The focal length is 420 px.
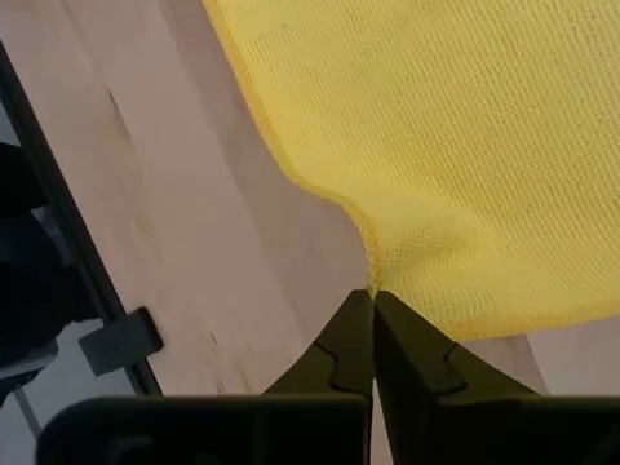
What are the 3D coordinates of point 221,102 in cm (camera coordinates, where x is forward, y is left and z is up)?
(18.5, 3.8, 5.7)

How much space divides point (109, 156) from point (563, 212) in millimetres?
207

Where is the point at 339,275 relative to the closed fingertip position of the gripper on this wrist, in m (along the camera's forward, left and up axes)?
(0.069, 0.006, 0.001)

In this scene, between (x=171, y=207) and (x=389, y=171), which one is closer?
(x=389, y=171)

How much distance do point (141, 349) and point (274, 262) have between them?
0.314 ft

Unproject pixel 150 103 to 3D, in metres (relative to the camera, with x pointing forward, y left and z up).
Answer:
(0.202, 0.075, 0.060)

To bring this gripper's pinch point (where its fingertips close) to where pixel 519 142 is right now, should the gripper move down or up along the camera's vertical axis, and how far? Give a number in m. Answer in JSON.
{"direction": "up", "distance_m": 0.049}

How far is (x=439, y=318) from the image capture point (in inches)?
5.43

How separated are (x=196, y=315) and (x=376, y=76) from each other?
5.59 inches

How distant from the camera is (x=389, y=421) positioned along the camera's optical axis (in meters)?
0.086

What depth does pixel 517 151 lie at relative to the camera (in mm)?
135

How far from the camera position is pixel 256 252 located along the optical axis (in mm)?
192

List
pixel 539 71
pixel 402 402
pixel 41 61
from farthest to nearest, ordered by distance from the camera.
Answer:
pixel 41 61 → pixel 539 71 → pixel 402 402

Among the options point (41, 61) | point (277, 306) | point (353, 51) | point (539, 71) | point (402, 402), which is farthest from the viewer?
point (41, 61)

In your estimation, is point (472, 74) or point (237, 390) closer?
point (472, 74)

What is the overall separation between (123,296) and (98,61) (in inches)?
4.74

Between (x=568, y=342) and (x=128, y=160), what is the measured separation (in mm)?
210

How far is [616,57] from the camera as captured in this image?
0.121 m

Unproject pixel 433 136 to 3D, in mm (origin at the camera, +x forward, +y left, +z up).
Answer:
(145, -44, 34)

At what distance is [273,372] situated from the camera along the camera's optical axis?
7.91 inches

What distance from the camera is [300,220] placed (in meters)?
0.180

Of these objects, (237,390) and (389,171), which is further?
(237,390)

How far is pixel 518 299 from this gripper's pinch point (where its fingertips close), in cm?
6.0

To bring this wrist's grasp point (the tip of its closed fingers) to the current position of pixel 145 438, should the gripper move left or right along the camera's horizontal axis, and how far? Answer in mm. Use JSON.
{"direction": "left", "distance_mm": 32}

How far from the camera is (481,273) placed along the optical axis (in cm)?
13.8

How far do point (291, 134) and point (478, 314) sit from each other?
0.095 meters

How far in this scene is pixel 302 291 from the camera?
18.6 cm
